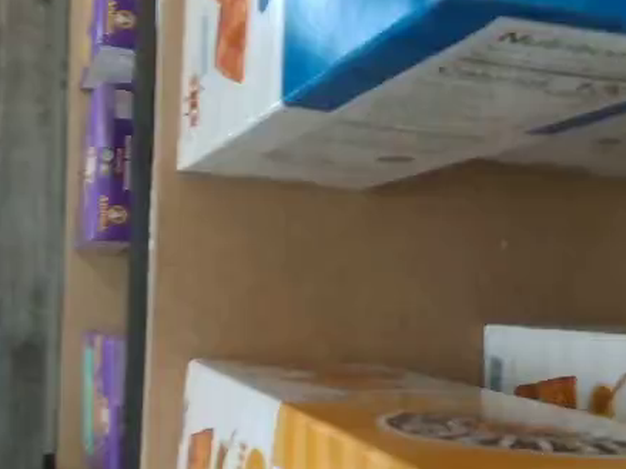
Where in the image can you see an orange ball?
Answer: I can't find the orange ball in this picture.
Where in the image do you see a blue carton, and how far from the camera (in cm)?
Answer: (468, 23), 12.8 centimeters
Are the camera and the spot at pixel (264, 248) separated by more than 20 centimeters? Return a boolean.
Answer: True
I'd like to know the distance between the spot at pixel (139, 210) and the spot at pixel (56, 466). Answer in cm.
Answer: 66.0 centimeters
